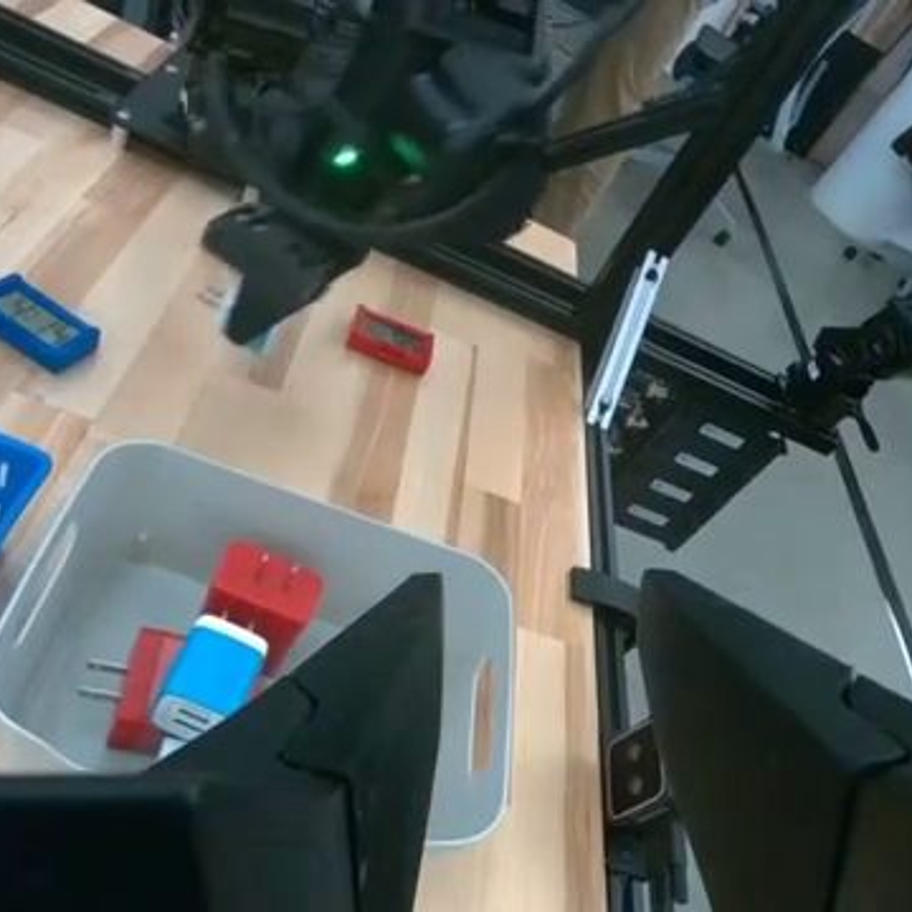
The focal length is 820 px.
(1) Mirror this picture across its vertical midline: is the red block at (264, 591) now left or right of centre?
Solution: Right
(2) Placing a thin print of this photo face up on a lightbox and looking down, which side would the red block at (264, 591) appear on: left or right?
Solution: Left
